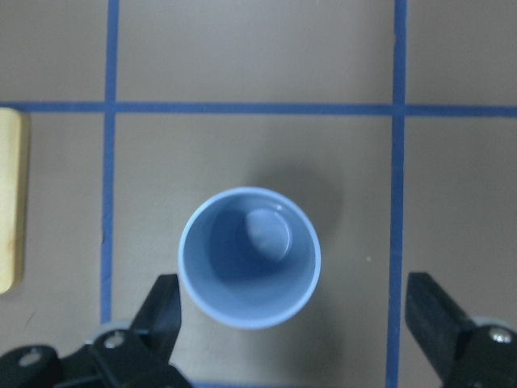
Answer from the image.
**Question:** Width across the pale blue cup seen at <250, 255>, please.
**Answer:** 78 millimeters.

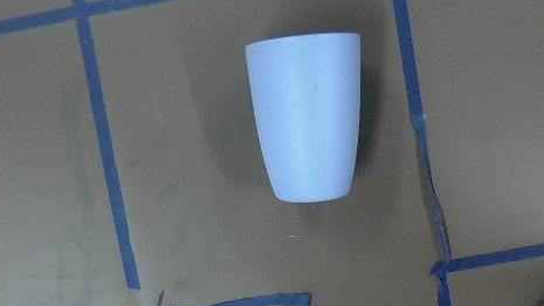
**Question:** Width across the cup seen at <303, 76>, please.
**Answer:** 69 millimeters.

